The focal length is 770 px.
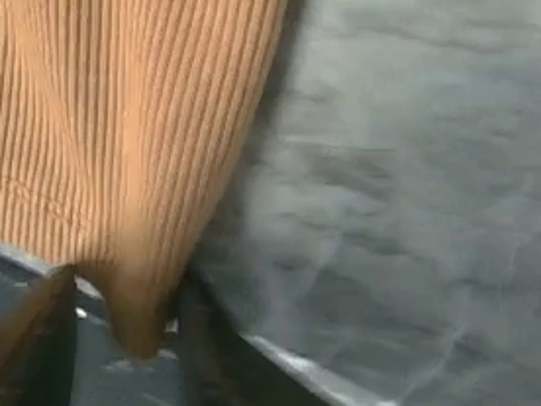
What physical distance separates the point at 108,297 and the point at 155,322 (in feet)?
0.034

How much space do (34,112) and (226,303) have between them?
51 mm

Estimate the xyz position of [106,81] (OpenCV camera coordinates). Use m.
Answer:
(-0.026, -0.019, 0.121)

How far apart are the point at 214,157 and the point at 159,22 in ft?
0.074

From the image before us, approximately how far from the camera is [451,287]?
12.1cm

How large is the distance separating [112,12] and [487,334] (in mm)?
75

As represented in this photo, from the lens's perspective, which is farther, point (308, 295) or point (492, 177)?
point (308, 295)

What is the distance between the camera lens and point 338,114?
0.112 metres

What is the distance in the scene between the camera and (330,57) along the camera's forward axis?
0.108 metres

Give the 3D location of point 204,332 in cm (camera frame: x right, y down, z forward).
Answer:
(-0.9, 1.8, 10.8)

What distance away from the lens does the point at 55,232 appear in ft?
0.474

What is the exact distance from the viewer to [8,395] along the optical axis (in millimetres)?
83

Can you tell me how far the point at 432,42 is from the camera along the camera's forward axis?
100 mm

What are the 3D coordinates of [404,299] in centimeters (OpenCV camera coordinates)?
(2.1, 1.5, 12.7)

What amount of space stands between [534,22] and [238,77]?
0.127 ft

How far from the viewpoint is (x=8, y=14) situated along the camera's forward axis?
0.124 metres

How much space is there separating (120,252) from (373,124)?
0.052 meters

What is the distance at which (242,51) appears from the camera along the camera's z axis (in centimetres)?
10.8

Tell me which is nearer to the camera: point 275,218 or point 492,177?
point 492,177

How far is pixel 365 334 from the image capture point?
0.136 meters
